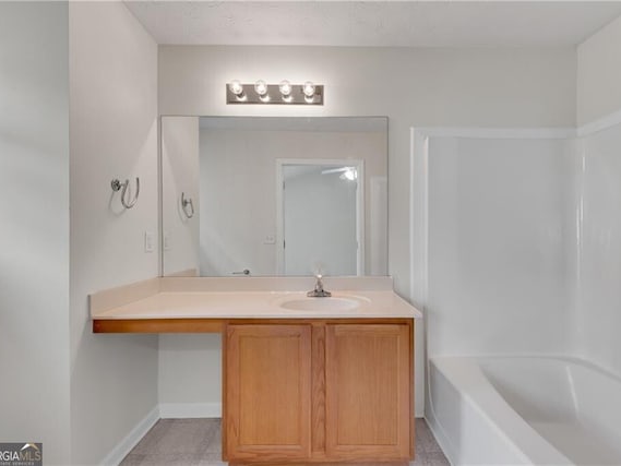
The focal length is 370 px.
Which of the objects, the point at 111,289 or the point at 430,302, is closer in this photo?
the point at 111,289

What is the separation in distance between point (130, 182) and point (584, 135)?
8.76 feet

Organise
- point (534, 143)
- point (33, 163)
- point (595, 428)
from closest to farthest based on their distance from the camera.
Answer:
1. point (33, 163)
2. point (595, 428)
3. point (534, 143)

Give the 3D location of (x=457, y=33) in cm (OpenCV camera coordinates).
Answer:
(86, -117, 213)

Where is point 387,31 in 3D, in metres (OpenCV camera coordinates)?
(0.45, -1.17, 2.12)

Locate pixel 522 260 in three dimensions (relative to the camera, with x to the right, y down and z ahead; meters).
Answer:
(1.32, 0.17, 2.25)

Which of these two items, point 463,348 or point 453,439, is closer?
point 453,439

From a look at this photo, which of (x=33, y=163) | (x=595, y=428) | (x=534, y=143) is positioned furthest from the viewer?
(x=534, y=143)

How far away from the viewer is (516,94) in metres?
2.28

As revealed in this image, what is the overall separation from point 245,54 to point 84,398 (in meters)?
2.05

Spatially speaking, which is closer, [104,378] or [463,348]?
[104,378]

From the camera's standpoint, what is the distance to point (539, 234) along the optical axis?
225cm

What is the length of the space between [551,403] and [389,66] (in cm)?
222

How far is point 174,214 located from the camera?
2383 millimetres

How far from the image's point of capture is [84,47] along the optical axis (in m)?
1.64

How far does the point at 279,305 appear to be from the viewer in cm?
202

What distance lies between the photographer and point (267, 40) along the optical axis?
2.26 meters

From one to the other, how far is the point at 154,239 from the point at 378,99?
1.64m

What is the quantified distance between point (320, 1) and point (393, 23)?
0.44 metres

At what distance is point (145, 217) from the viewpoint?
2190mm

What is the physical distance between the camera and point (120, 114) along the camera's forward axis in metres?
1.93

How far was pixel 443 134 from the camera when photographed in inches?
89.7

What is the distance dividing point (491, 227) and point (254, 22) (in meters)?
1.84
